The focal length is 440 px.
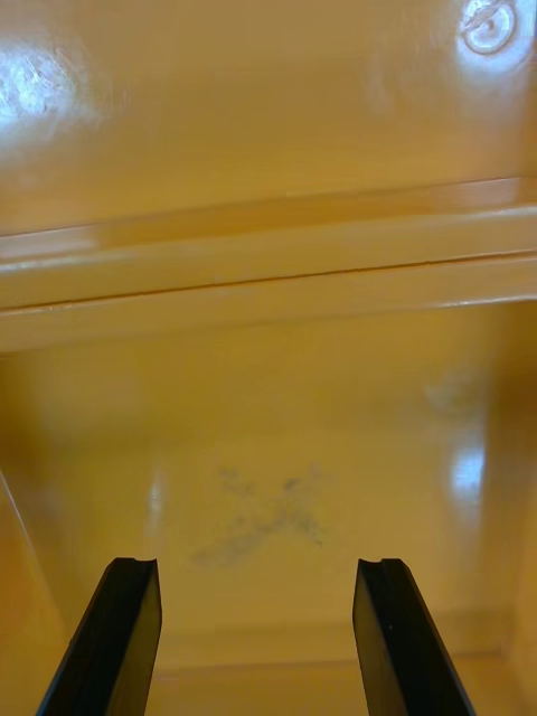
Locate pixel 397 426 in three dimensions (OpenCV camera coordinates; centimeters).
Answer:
(7.4, 3.7, 23.7)

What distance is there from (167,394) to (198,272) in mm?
104

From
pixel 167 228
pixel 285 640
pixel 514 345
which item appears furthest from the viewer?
pixel 285 640

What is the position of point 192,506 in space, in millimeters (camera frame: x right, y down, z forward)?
(-38, 86, 256)

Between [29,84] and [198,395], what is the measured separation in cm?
15.4

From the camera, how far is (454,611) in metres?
0.29

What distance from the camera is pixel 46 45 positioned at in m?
0.17

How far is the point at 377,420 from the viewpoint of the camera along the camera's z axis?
0.772 feet

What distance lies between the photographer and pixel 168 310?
14.6cm

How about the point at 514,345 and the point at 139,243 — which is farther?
the point at 514,345

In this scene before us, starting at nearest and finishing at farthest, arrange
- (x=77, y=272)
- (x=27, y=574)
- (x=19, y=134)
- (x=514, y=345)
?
1. (x=77, y=272)
2. (x=19, y=134)
3. (x=514, y=345)
4. (x=27, y=574)

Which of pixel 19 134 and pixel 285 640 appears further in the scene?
pixel 285 640

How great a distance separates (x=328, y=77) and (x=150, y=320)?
0.401 ft

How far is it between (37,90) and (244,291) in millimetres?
127

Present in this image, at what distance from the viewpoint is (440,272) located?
0.462 feet

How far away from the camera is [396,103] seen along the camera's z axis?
0.18m

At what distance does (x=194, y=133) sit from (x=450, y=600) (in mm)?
311

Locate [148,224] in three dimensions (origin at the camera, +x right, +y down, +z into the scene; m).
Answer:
(-0.045, -0.055, 0.180)

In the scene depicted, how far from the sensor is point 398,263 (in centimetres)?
14.0

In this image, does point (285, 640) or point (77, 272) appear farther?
point (285, 640)

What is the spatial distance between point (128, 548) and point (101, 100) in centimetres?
24.0

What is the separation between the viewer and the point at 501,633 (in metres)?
0.30

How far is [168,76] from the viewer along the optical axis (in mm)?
176
